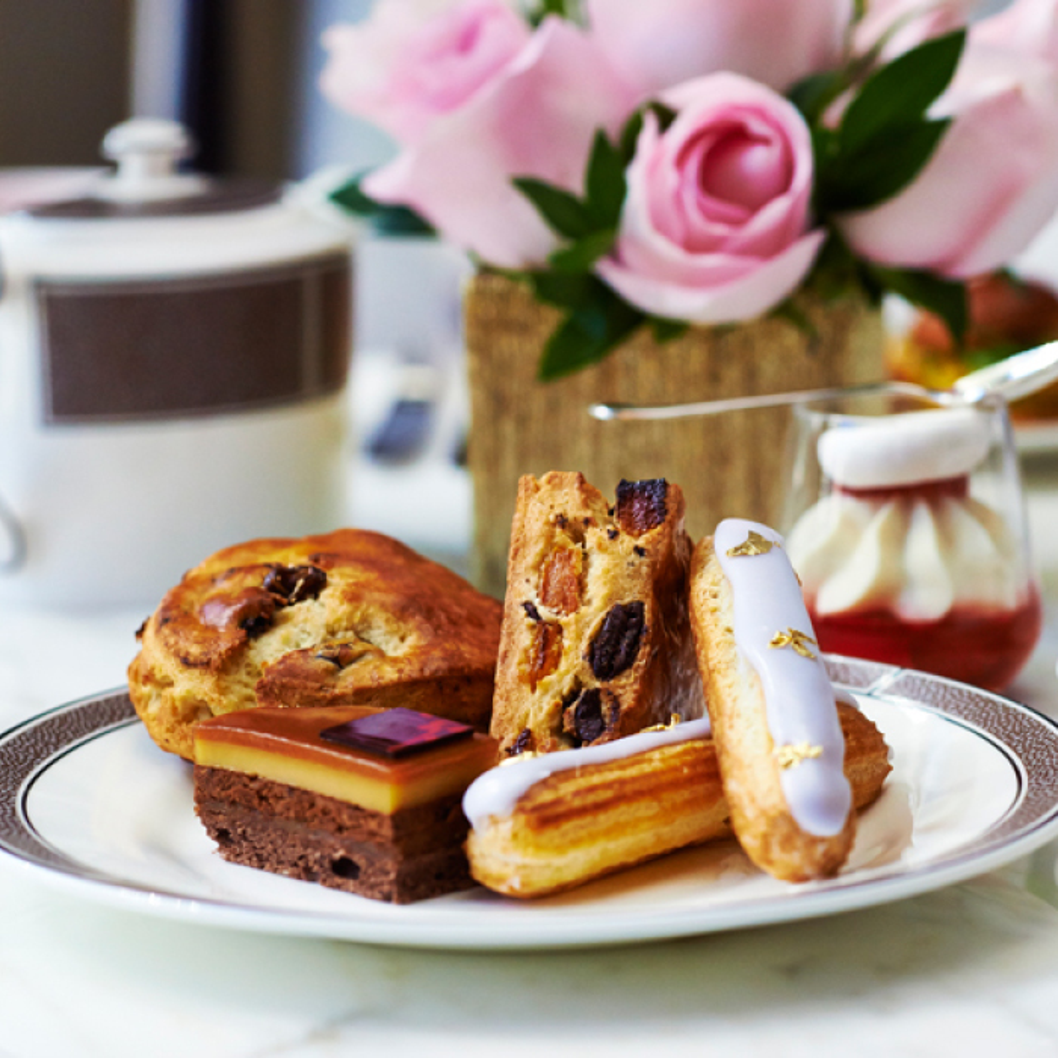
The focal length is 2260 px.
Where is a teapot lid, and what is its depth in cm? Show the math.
Position in the image: (157, 179)
Endpoints: (27, 212), (278, 185)
Apparent span = sqrt((278 - 27)^2 + (212 - 185)^2) = 252 px
Actual span: about 7.5 cm
Depth = focal length * actual span / apparent span = 2260 * 7.5 / 252 = 67.3 cm
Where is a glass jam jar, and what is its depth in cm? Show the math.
Position in the image: (913, 535)
Endpoints: (844, 399), (992, 689)
Apparent span = sqrt((992 - 844)^2 + (689 - 399)^2) = 326 px
Actual span: about 7.6 cm
Depth = focal length * actual span / apparent span = 2260 * 7.6 / 326 = 52.7 cm
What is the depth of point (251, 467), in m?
0.647
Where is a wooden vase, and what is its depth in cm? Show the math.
Position in the image: (643, 377)
Endpoints: (470, 431), (881, 377)
Apparent span = sqrt((881 - 470)^2 + (431 - 377)^2) = 415 px
Actual span: about 11.8 cm
Depth = focal length * actual span / apparent span = 2260 * 11.8 / 415 = 64.3 cm
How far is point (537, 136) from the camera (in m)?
0.581
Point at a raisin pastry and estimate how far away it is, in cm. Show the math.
Position in the image: (316, 635)
Endpoints: (141, 647), (498, 620)
Apparent span = sqrt((498 - 141)^2 + (647 - 620)^2) = 358 px
Actual span: about 7.8 cm
Depth = focal length * actual span / apparent span = 2260 * 7.8 / 358 = 49.2 cm
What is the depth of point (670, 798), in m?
0.427
